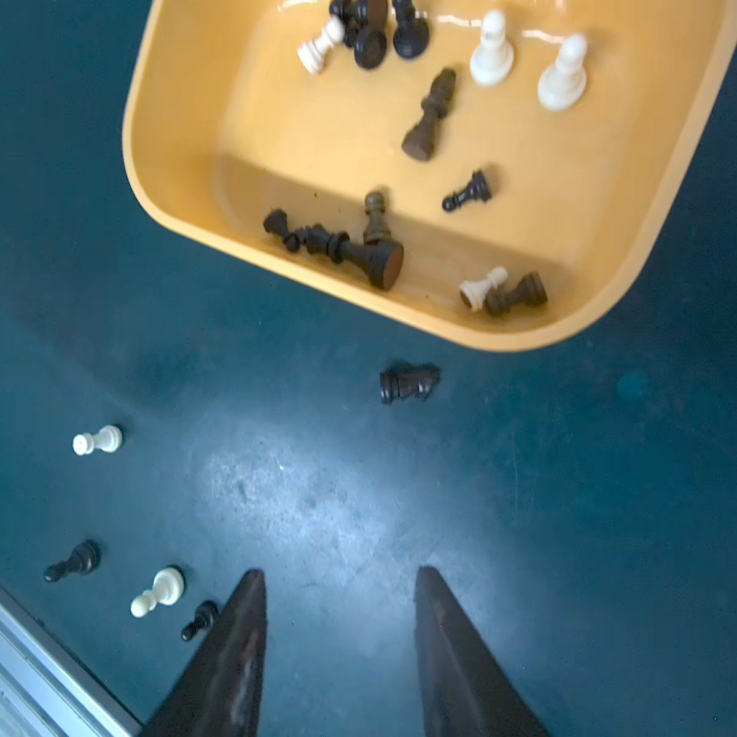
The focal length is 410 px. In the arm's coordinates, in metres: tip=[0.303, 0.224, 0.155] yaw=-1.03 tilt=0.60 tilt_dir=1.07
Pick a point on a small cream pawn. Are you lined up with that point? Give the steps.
Small cream pawn: at (562, 80)
Where the gripper would land if lowered vertically: (413, 472)
Gap right in the image: about 0.075 m
Gap up in the image: about 0.183 m
Image right, in the arm's axes = (cos(yaw), sin(yaw)) = (cos(-1.03), sin(-1.03)) = (0.515, -0.857)
Image up, in the arm's axes = (-sin(yaw), cos(yaw)) = (0.857, 0.515)
Move = gap right * image right + gap up * image up = 0.075 * (0.515, -0.857) + 0.183 * (0.857, 0.515) = (0.195, 0.030) m
Goal = tip + move = (0.303, 0.224) + (0.195, 0.030) = (0.498, 0.254) m
Length of the move = sqrt(0.195^2 + 0.030^2) = 0.197 m
Lined up (within 0.02 m)? 0.197 >= 0.02, so no
